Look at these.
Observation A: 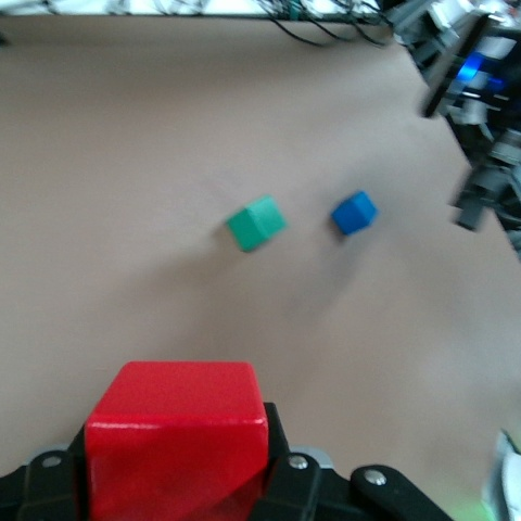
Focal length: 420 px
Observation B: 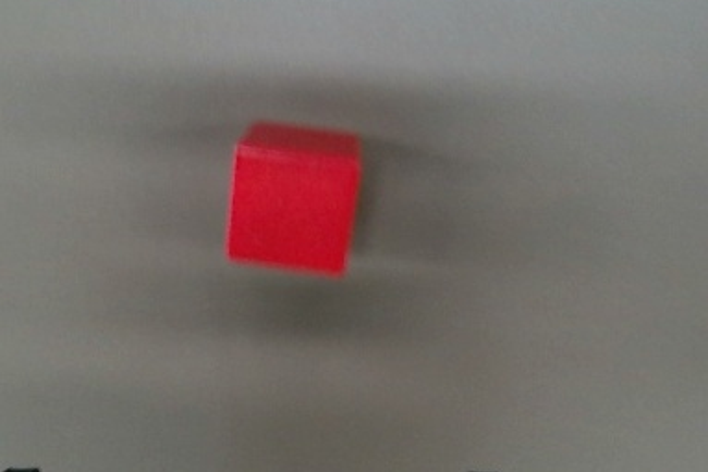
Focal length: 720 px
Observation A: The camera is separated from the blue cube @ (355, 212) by 699 millimetres.
